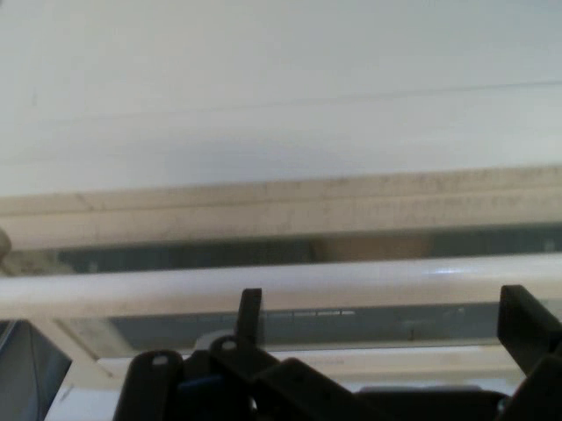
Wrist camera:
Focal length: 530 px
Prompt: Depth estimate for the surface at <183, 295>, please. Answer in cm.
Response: It's roughly 27.0 centimetres from the lens.

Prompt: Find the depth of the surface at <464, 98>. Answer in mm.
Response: I'd say 313 millimetres.

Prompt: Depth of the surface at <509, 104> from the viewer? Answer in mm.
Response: 307 millimetres.

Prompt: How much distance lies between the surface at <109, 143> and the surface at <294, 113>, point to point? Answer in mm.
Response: Close to 113 millimetres.

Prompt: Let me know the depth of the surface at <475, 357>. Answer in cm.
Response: Looks like 44.0 centimetres.

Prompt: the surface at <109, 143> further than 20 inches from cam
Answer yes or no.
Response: no

